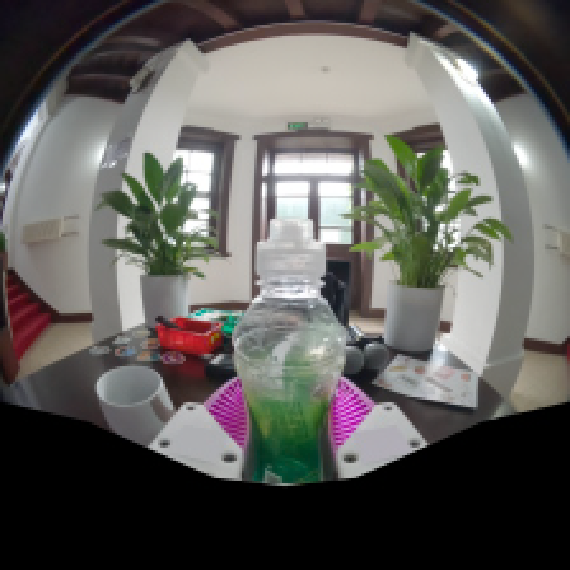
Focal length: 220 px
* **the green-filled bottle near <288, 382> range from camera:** 8.5 cm
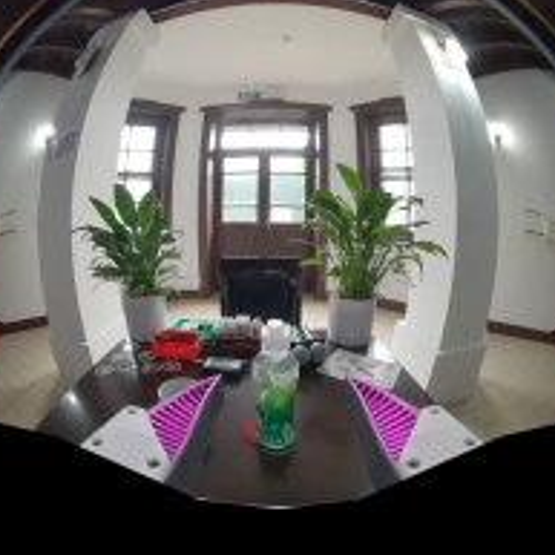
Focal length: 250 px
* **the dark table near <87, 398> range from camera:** 40.7 cm
